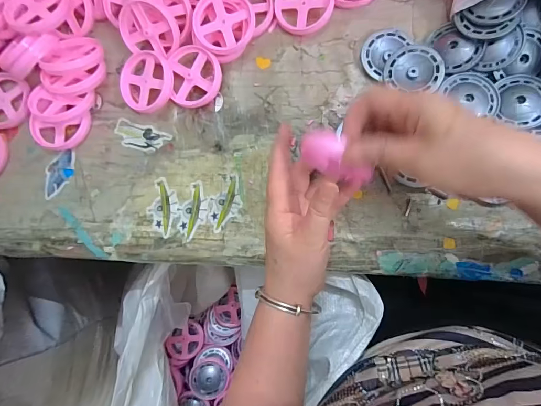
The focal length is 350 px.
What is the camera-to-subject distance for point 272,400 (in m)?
0.281

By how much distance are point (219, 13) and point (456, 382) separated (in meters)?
0.390

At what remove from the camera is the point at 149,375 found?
489 millimetres

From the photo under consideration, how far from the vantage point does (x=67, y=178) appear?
41.3 cm

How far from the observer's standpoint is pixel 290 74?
375 mm

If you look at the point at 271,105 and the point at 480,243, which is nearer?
the point at 480,243

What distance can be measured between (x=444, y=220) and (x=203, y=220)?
24.3 cm

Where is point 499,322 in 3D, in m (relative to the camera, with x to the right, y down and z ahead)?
(0.289, 0.150, 0.419)

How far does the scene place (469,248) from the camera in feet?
1.039

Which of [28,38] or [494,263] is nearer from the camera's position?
[494,263]

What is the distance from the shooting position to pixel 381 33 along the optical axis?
13.88 inches

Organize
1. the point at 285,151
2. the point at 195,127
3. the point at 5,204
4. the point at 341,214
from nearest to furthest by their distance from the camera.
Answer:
the point at 285,151
the point at 341,214
the point at 195,127
the point at 5,204

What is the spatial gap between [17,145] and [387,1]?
44.7 centimetres

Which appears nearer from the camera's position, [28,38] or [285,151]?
[285,151]

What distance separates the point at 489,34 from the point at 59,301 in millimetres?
716

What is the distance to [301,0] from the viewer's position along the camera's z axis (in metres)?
0.365

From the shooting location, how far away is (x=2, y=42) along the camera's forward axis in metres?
0.435

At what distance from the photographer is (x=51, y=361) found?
534 mm

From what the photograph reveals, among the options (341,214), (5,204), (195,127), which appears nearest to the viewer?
(341,214)

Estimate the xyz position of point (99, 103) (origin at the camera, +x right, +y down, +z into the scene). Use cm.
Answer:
(-19.1, -11.4, 41.7)

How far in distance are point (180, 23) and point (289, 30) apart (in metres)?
0.117

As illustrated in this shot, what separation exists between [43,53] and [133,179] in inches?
6.41

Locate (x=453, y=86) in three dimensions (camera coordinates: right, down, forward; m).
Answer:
(0.182, -0.116, 0.326)
